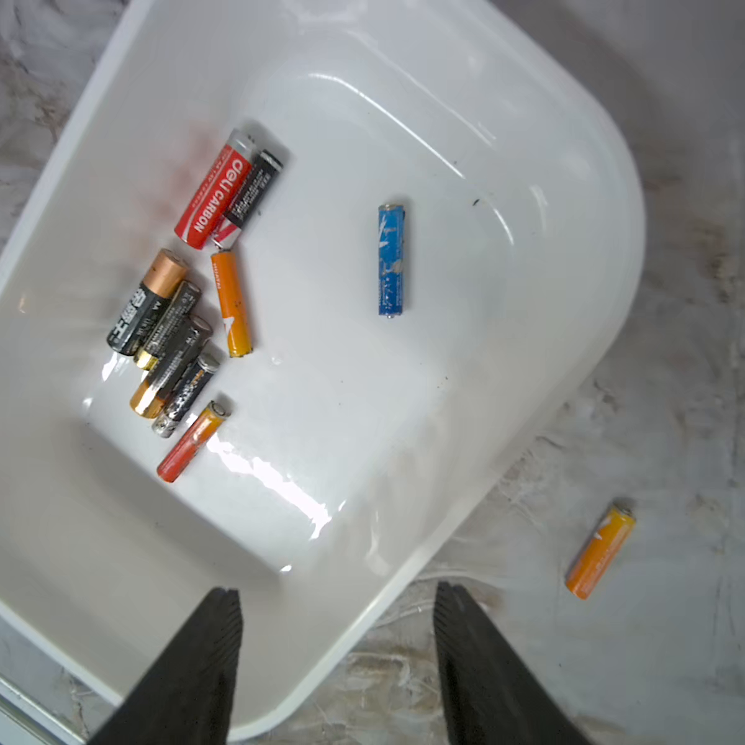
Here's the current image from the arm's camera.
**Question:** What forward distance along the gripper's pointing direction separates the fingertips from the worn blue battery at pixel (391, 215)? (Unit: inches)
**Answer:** 4.7 inches

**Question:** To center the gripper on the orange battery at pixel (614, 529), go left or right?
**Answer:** right

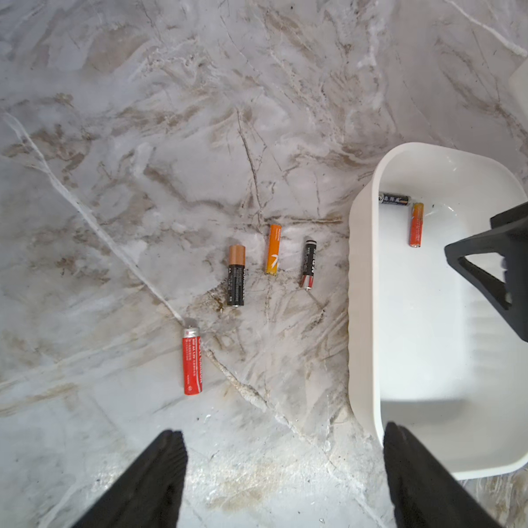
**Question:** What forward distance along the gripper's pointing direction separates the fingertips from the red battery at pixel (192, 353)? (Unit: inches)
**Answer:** 4.6 inches

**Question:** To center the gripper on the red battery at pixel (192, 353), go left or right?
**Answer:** left

